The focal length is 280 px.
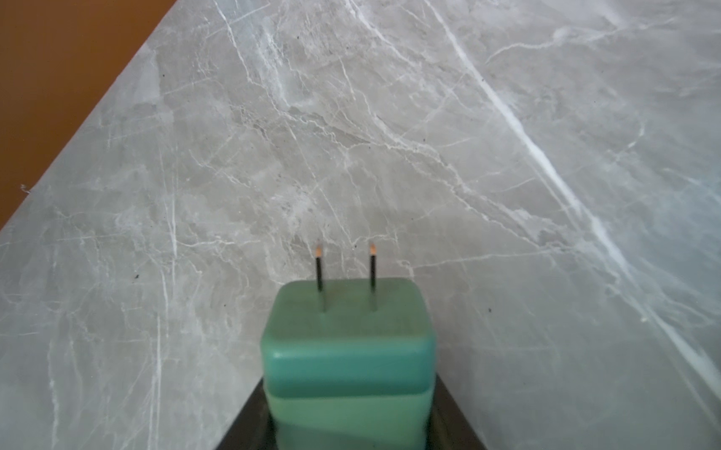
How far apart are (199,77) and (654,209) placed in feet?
0.954

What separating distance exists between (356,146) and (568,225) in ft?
0.346

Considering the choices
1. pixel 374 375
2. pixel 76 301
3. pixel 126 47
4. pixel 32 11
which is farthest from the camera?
pixel 126 47

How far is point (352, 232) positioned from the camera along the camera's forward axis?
0.466ft

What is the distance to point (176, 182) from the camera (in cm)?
18.7

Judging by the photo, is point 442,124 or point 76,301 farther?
point 76,301

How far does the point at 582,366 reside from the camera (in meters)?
0.103

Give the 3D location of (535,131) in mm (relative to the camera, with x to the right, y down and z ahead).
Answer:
(83, -42, 136)

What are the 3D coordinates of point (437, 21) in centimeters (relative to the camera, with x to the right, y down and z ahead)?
(4.9, -12.2, 17.8)

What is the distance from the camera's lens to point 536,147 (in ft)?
0.438

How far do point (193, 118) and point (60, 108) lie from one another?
154mm

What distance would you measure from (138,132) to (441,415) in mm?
272

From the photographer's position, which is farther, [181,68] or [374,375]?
[181,68]

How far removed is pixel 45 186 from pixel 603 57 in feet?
1.302

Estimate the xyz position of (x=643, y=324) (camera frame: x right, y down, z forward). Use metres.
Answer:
(0.098, 0.032, 0.103)

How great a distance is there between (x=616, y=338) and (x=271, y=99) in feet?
0.692

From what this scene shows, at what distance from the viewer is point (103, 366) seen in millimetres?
151

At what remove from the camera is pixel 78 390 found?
15.0 cm

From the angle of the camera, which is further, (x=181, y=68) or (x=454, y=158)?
(x=181, y=68)

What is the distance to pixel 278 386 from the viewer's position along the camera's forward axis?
6.6cm

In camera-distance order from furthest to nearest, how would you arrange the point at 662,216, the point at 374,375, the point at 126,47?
1. the point at 126,47
2. the point at 662,216
3. the point at 374,375

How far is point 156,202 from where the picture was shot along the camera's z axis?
0.185 m

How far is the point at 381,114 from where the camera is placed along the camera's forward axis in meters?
0.163
